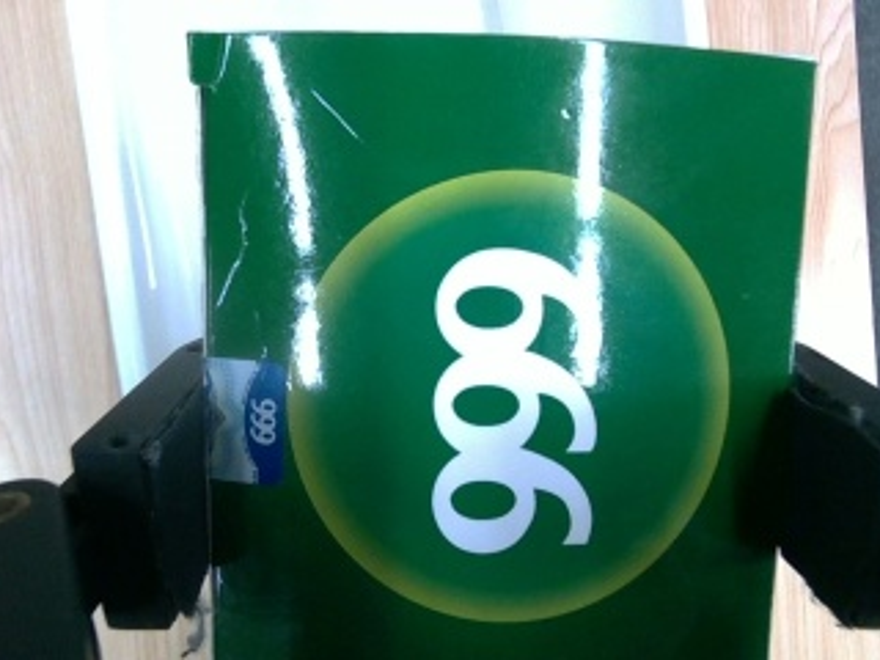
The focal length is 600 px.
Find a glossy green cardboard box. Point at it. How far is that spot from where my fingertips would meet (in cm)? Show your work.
Where the fingertips would meet: pixel (483, 364), depth ≈ 11.2 cm
Glossy green cardboard box: pixel (504, 204), depth ≈ 6.3 cm
Forward = object depth - fingertip depth = 6.3 - 11.2 = -4.9 cm
Right of the fingertips ≈ -0.2 cm
Down from the fingertips ≈ -2.0 cm
Straight-line distance = sqrt(forward^2 + right^2 + down^2) = sqrt((-4.9)^2 + (-0.2)^2 + (-2.0)^2) = 5.3 cm
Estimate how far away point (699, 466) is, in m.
0.07
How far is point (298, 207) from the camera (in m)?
0.06
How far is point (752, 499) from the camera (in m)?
0.07
